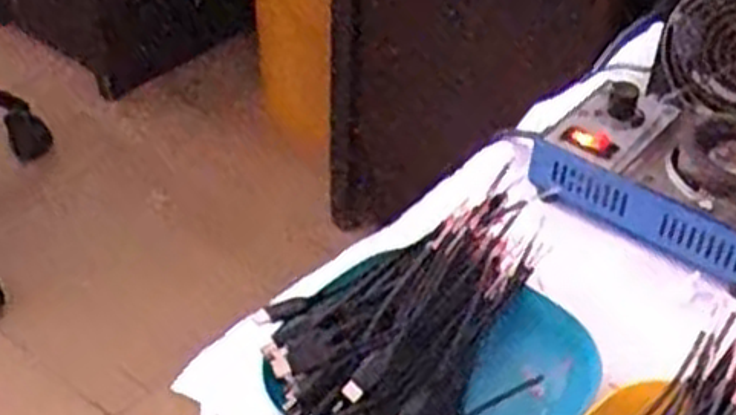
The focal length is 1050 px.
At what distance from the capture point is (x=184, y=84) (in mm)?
1426

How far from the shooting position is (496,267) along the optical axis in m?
0.527

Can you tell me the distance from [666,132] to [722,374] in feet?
0.589

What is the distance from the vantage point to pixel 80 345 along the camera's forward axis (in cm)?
141.0

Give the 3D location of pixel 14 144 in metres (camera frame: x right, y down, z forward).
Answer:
(-0.495, -0.088, 1.503)

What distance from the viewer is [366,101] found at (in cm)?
126.6

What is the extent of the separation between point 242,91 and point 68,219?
27.6cm

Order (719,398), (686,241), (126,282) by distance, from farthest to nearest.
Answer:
(126,282) > (686,241) > (719,398)

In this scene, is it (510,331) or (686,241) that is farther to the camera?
(686,241)

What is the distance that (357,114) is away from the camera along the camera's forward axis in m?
1.290

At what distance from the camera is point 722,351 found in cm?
48.0

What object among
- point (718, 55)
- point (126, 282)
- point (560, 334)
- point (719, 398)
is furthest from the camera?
point (126, 282)

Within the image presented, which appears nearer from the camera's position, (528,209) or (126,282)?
(528,209)

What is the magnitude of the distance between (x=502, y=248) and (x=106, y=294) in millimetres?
945

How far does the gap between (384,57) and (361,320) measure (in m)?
0.769

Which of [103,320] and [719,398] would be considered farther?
[103,320]

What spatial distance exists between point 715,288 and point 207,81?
951 millimetres

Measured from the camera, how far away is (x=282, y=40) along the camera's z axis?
1.395 m

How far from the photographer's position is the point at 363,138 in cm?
128.1

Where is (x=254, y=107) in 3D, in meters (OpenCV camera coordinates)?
(-0.149, -0.131, 1.396)

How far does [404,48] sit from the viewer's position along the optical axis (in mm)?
1205

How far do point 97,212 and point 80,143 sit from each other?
0.306 feet

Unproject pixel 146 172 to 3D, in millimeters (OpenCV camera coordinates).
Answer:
(-280, -45, 1347)
